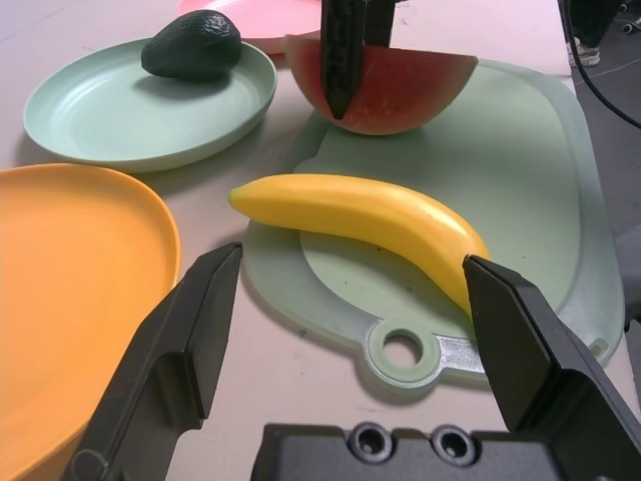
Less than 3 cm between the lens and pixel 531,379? No
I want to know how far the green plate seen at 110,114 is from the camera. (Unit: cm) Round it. 34 cm
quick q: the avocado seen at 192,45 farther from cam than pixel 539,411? Yes
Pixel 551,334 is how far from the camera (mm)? 85 mm
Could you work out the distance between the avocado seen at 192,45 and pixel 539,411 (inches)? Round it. 14 in
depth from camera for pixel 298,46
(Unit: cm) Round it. 28 cm
